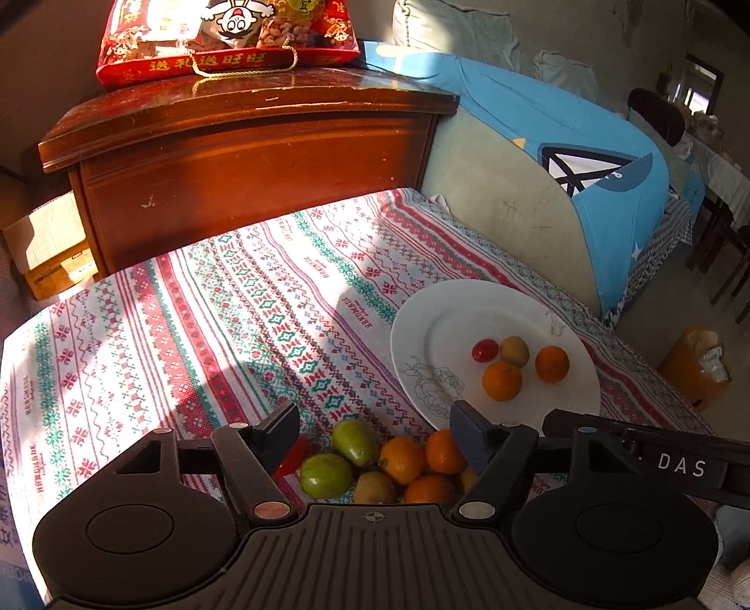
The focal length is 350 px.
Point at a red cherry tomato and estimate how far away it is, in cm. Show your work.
Pixel: (485, 350)
Edges: (474, 360), (496, 341)
Span in pixels = √((496 − 474)² + (360 − 341)²) = 29 px
True span ≈ 2.5 cm
Depth = focal length × true span ÷ span in pixels = 350 × 2.5 ÷ 29 = 30.2 cm
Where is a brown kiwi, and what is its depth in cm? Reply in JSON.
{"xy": [514, 351], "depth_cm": 28.2}
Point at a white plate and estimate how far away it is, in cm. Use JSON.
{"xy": [468, 316], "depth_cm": 32.9}
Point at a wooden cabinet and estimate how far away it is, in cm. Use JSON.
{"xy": [253, 155], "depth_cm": 31.0}
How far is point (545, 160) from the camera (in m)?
0.340
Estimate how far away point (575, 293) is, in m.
0.376
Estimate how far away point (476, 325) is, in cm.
32.2
